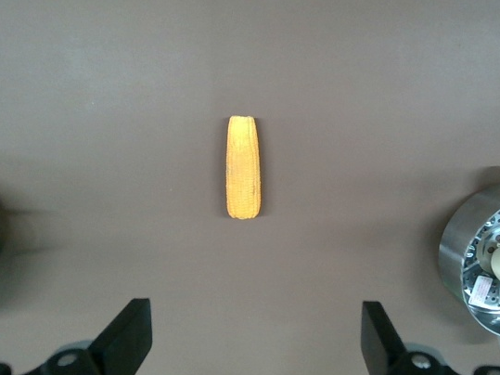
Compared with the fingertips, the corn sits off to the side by 1.8 inches left.
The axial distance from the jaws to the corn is 14.3 inches.
